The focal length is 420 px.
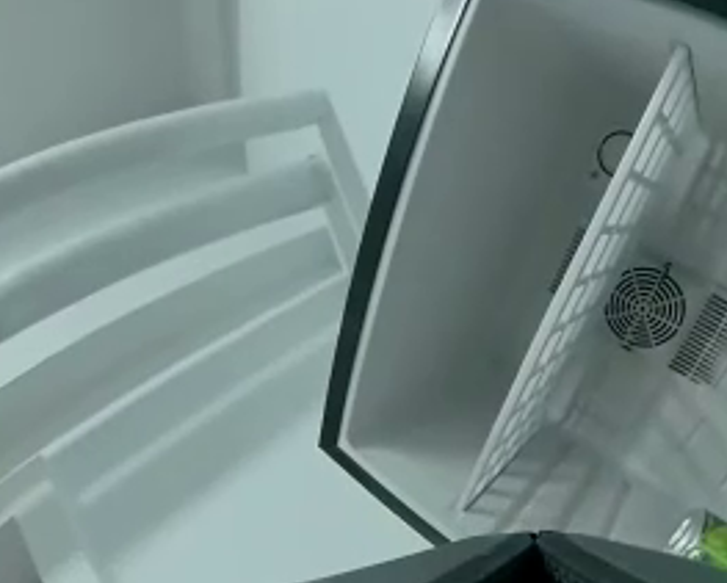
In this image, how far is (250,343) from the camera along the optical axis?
1.191 m

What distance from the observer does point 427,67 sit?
24.4 centimetres

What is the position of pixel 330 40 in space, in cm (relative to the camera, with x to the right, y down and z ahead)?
(-11.5, -61.3, 101.4)

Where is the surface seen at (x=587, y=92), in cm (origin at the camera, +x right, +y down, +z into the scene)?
(18.0, -18.2, 31.4)

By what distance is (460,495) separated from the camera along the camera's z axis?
0.322 meters

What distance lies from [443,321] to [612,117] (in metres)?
0.253

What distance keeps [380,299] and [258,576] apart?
68.7cm

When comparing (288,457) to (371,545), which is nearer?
(371,545)

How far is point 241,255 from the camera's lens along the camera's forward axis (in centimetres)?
124.6

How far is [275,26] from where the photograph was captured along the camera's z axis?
3.847ft

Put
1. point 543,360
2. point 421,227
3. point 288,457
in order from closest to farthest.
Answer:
1. point 543,360
2. point 421,227
3. point 288,457

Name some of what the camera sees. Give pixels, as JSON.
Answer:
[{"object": "wire shelf", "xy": [609, 305]}]

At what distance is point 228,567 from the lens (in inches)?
28.69

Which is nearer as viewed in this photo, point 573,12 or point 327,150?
point 573,12

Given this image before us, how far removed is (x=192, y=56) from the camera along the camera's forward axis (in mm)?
1549

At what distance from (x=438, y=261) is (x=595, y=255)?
127mm

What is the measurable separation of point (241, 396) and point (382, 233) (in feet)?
2.878

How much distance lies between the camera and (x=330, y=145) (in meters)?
1.172
